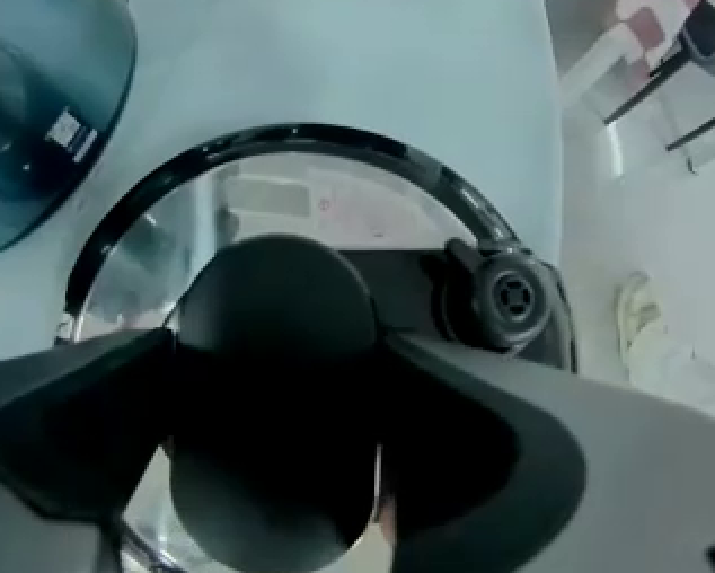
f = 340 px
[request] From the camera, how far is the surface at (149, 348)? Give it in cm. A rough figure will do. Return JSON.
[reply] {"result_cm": 9}
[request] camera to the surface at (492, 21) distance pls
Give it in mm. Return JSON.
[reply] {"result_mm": 217}
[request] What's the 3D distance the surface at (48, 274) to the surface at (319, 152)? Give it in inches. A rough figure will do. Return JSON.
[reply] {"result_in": 7}
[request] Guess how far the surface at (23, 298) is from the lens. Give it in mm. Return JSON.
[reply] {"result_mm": 158}
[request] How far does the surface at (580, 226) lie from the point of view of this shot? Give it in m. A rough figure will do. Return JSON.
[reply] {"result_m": 1.01}
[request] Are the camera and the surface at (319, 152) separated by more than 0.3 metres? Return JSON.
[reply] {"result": false}
